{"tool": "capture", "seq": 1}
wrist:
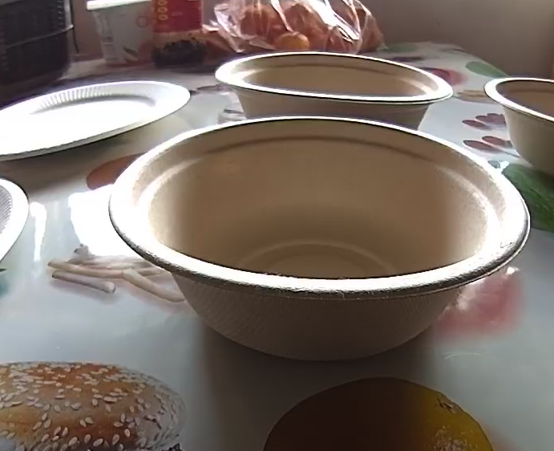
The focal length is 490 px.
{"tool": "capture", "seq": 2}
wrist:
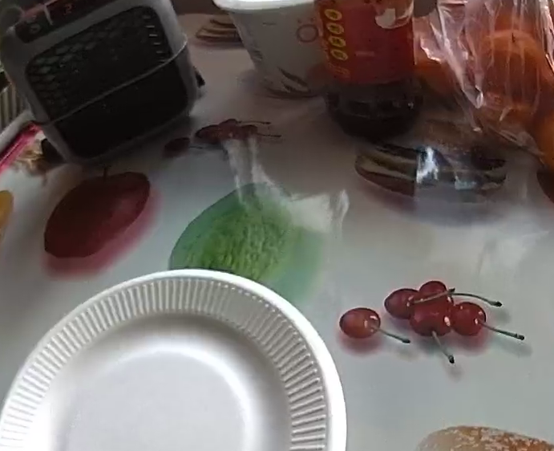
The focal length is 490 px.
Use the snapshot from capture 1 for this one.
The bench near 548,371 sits 14.5 centimetres from the camera.
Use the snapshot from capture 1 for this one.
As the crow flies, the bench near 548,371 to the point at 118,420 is 14.0 centimetres.
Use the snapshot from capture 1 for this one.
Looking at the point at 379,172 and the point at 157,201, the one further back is the point at 379,172.
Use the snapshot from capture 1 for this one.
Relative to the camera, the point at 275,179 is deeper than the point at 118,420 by 8.0 centimetres.
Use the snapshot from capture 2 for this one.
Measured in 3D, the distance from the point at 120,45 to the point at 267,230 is 15.9 centimetres.
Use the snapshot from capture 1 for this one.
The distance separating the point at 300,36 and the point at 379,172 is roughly 38.8 centimetres.
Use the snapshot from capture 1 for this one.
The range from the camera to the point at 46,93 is 49.7 centimetres.
